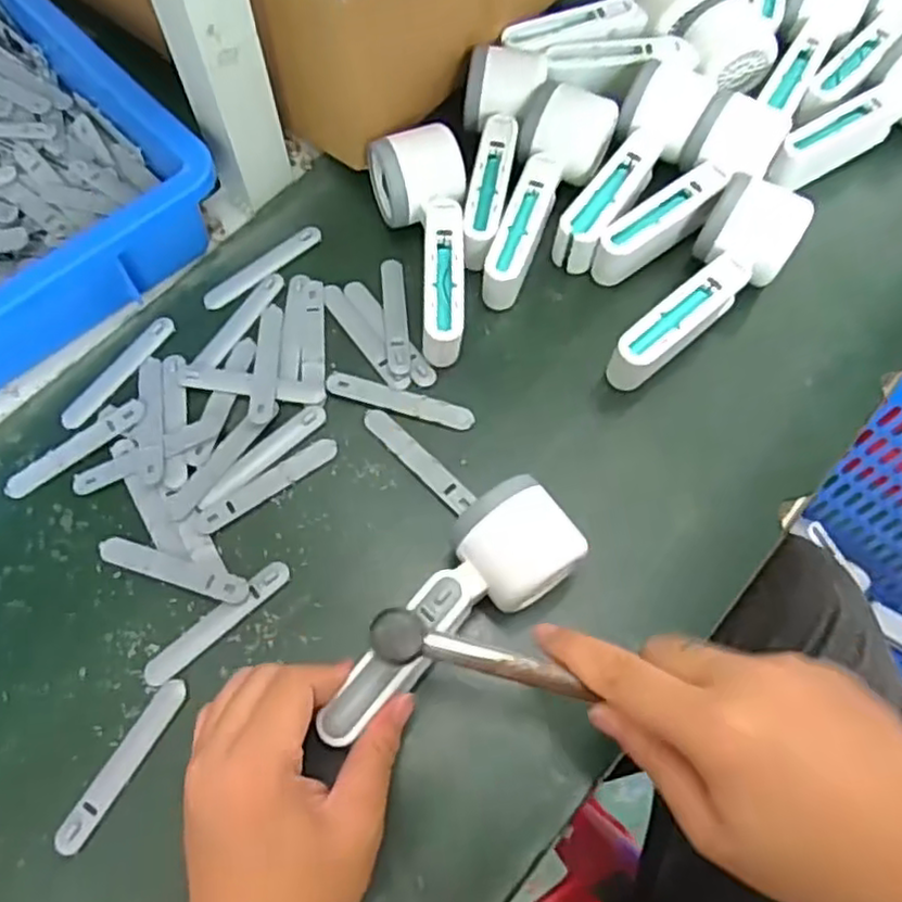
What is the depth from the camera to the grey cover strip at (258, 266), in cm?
50.6
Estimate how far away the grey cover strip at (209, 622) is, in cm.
41.7
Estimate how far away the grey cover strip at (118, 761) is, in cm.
39.0
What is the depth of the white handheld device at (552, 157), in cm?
50.3
